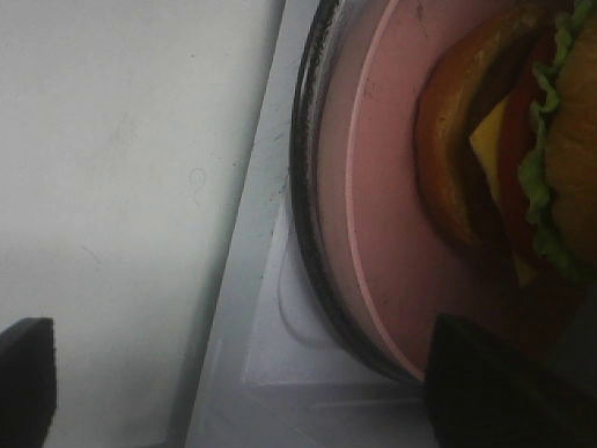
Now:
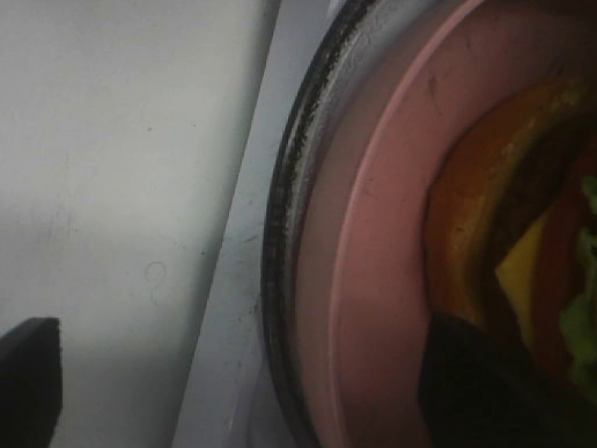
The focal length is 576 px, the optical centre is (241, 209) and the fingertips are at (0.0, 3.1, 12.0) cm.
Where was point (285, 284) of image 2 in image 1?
[308, 166]
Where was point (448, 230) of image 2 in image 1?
[434, 122]
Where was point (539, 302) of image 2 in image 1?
[503, 162]
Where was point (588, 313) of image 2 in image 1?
[539, 165]
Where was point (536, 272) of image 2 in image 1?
[500, 138]
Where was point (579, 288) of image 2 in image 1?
[531, 147]
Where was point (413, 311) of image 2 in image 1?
[407, 198]
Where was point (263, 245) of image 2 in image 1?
[290, 136]
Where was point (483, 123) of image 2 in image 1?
[460, 42]
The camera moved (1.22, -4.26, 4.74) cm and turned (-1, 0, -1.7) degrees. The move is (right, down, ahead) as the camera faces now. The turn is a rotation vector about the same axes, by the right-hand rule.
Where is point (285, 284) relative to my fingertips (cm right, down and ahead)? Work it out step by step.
Match in image 1: (308, 166)
Lens distortion: small
Without the rotation = (308, 166) rotated by (1, 0, 1.7) degrees = (309, 158)
Shift in y = 158 - 284 = -126 px
Pixels from centre = 158 - 209 = -51 px
Depth = (focal length × move down - pixels from centre × move ahead) / shift = (576 × (-4.26) - (-51) × 4.74) / (-126) = (-2453.76 - (-241.74)) / (-126) = -2212.02 / (-126) = 17.6 cm
Right of the camera = (x - centre x) × depth / focal length = (285 - 241) × 17.6 / 576 = 1.3 cm
Down from the camera = (y - centre y) × depth / focal length = (284 - 209) × 17.6 / 576 = 2.3 cm
Offset = (right, down, depth) - fingertips = (1.3, 2.3, 17.6) - (0.0, 3.1, 12.0) = (1.3, -0.8, 5.6) cm
Would the fingertips close on that exact spot? no
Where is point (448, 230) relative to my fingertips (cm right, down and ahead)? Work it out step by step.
Match in image 1: (434, 122)
Lens distortion: small
Without the rotation = (434, 122) rotated by (1, 0, 1.7) degrees = (437, 117)
Shift in y = 117 - 230 = -113 px
Pixels from centre = 117 - 209 = -92 px
Depth = (focal length × move down - pixels from centre × move ahead) / shift = (576 × (-4.26) - (-92) × 4.74) / (-113) = (-2453.76 - (-436.08)) / (-113) = -2017.68 / (-113) = 17.9 cm
Right of the camera = (x - centre x) × depth / focal length = (448 - 241) × 17.9 / 576 = 6.4 cm
Down from the camera = (y - centre y) × depth / focal length = (230 - 209) × 17.9 / 576 = 0.7 cm
Offset = (right, down, depth) - fingertips = (6.4, 0.7, 17.9) - (0.0, 3.1, 12.0) = (6.4, -2.4, 5.9) cm
Would the fingertips close on that exact spot? no
